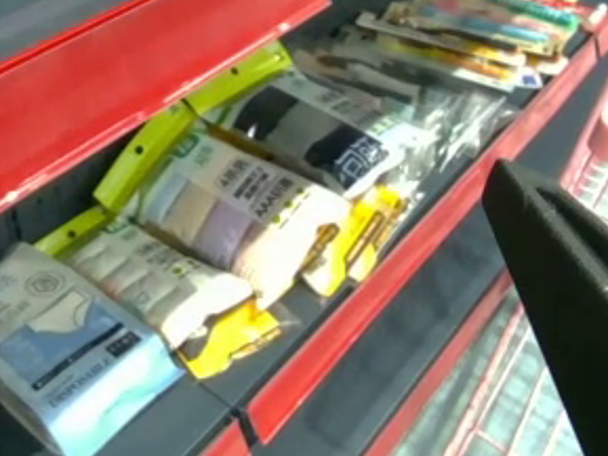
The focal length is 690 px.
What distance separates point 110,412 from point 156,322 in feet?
0.276

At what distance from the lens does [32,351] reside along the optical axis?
52.5 cm

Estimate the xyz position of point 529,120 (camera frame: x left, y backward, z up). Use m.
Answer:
(-0.276, -0.941, 0.136)

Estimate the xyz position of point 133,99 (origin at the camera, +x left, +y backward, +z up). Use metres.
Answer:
(0.059, -0.232, 0.044)

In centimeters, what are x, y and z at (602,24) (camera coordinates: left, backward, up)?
(-43.7, -113.1, 30.7)

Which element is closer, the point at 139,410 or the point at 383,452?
the point at 139,410

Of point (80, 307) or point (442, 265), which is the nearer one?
point (80, 307)

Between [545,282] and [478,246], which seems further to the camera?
[478,246]

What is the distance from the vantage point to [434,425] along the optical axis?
1.119 metres

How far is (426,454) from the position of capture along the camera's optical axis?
1084 millimetres

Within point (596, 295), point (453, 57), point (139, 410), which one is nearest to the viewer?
point (596, 295)

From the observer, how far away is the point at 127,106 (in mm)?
230

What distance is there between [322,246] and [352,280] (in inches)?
1.95

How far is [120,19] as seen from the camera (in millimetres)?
220

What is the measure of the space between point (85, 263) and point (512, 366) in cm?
80.8

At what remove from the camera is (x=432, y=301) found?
45.84 inches

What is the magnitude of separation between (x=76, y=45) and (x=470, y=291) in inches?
41.49

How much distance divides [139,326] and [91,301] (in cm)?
5.1

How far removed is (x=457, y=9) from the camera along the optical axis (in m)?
1.063

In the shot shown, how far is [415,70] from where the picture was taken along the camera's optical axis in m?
0.903

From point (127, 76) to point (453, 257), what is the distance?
105.3cm

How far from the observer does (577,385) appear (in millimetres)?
114

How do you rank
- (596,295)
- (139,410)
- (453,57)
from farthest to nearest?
(453,57) → (139,410) → (596,295)
